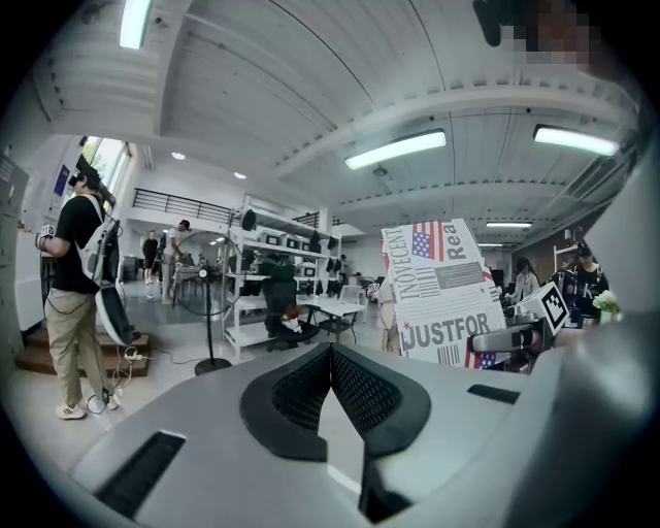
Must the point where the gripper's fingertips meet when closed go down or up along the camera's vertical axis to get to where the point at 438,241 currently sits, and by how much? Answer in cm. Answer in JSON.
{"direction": "up", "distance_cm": 9.2}

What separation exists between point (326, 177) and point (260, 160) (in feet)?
4.08

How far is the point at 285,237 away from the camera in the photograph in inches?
92.71

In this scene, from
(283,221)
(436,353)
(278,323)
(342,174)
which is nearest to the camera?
(436,353)

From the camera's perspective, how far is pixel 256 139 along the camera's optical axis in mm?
1791

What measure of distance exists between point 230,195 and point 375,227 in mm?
7231

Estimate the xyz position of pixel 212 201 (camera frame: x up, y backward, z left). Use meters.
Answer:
(3.107, -6.282, 5.647)

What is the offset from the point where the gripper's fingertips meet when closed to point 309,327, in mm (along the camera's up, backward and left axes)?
(-714, -1725, 241)

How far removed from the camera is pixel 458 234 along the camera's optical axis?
0.721 ft

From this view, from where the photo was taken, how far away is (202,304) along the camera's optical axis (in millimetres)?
1307

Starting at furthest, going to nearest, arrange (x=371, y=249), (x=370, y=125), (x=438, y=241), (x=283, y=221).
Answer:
(x=371, y=249)
(x=283, y=221)
(x=370, y=125)
(x=438, y=241)

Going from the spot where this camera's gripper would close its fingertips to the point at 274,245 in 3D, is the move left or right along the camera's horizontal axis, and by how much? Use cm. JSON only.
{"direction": "left", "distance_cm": 75.5}

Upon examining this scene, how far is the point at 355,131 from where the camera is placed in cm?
142.5

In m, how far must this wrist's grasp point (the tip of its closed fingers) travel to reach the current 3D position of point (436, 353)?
0.17

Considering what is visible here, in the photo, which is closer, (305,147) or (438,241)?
(438,241)

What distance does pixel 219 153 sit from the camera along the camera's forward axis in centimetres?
178.7

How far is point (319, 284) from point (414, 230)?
99.75 inches

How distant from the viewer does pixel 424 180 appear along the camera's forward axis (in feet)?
7.81

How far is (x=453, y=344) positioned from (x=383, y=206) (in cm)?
374.6

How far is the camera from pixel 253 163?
88.10 inches

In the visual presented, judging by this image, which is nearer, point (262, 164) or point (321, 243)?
point (262, 164)

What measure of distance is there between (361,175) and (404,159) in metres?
0.84

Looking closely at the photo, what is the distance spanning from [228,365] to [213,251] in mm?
1291

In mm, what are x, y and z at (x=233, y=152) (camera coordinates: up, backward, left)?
(1816, -1946, 1525)

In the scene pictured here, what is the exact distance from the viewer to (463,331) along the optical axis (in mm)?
170

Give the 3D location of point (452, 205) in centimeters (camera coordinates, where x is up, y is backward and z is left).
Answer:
(132.0, -280.8, -273.2)

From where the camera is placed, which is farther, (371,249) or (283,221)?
(371,249)
